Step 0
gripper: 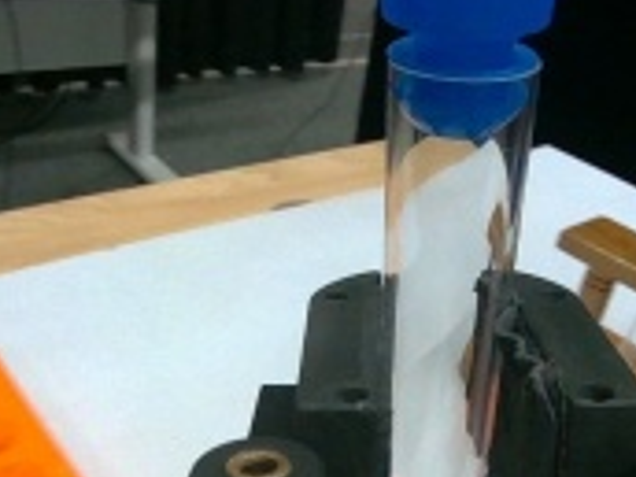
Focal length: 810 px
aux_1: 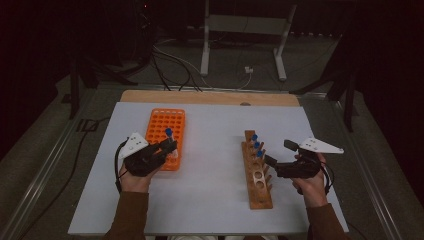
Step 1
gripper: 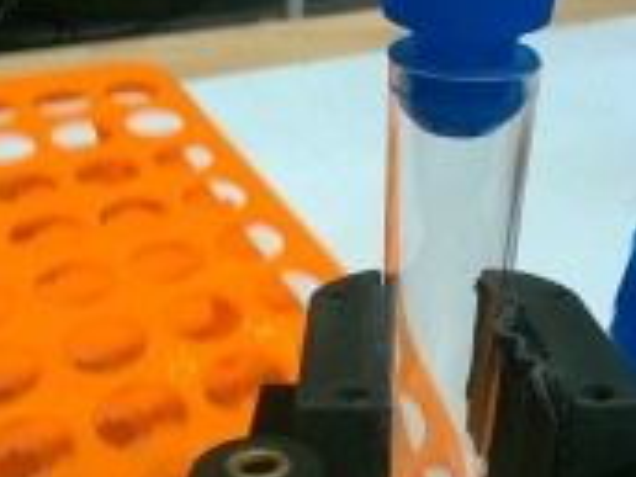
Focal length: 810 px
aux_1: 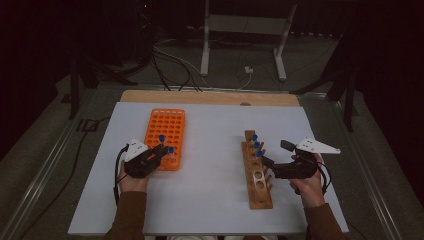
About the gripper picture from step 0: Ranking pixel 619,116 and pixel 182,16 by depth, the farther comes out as pixel 182,16.
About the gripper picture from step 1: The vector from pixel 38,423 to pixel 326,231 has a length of sixteen centimetres.
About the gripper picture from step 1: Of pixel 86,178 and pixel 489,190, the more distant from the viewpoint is pixel 86,178.
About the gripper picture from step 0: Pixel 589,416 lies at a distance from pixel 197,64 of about two hundred fifty-four centimetres.
